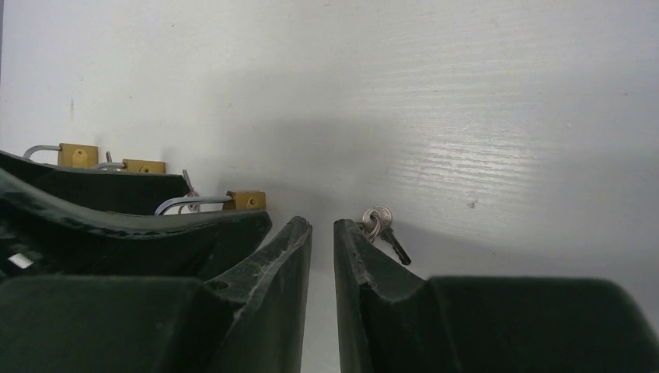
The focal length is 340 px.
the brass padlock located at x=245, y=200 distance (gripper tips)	3 inches
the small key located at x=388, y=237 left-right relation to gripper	Right
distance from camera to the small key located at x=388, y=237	7 inches
